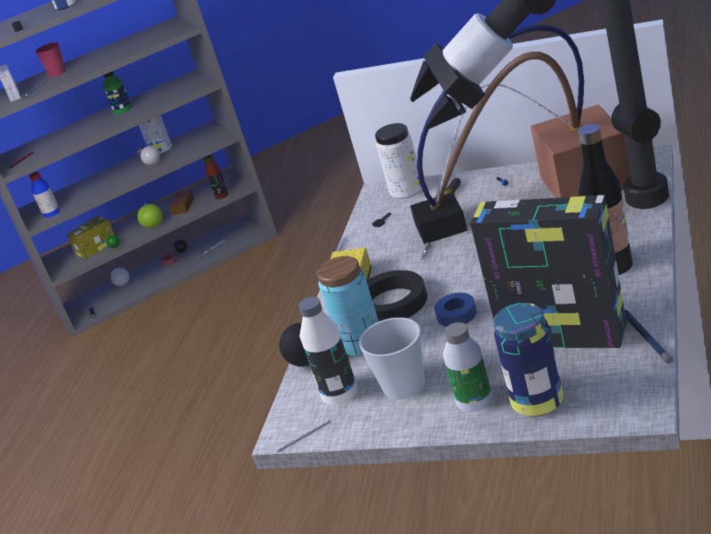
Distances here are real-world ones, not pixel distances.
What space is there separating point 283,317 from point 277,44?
1279 mm

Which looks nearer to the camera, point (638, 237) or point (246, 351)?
point (638, 237)

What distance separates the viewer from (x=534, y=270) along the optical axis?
1521 millimetres

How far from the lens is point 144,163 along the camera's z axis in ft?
11.23

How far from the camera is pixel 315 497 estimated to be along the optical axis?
8.302 ft

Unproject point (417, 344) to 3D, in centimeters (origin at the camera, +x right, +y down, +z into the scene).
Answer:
(8.3, 10.5, 154.2)

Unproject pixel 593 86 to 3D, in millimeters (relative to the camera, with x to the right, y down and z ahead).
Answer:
(413, -313, 1987)

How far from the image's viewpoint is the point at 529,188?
77.95 inches

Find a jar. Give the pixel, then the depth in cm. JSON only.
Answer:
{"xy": [398, 160], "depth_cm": 202.1}

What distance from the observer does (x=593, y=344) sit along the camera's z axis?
61.39 inches

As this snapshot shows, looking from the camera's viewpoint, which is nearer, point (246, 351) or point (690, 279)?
point (690, 279)

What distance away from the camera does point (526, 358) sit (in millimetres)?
1420

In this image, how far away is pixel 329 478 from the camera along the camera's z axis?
2570mm

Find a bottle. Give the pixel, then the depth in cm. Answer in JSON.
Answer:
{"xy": [326, 353], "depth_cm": 156.2}

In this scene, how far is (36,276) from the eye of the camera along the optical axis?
3.81 metres

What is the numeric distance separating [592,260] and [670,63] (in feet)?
8.65

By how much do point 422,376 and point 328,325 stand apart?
14.9 cm

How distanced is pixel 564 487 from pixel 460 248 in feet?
2.40
